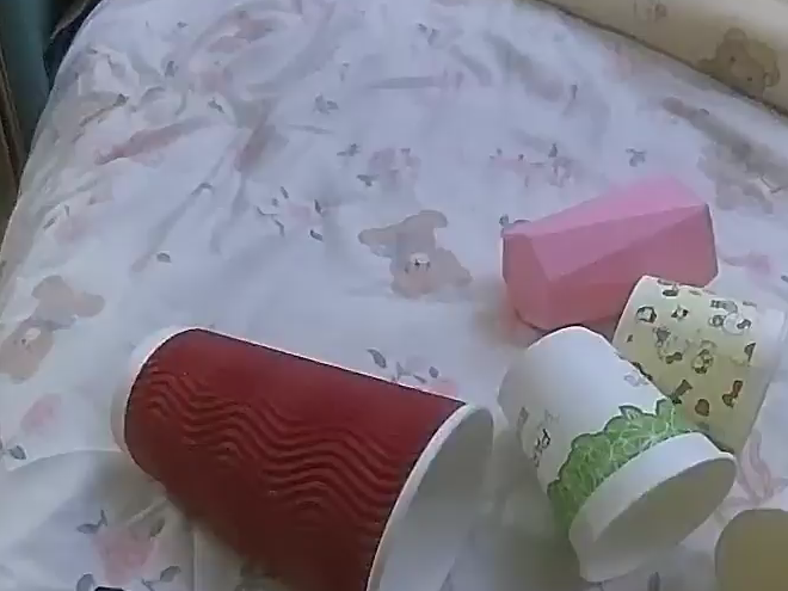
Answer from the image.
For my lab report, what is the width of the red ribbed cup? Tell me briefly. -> For the red ribbed cup, the width is 2.8 inches.
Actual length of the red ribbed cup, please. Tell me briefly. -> The span of the red ribbed cup along its longest direction is 5.4 inches.
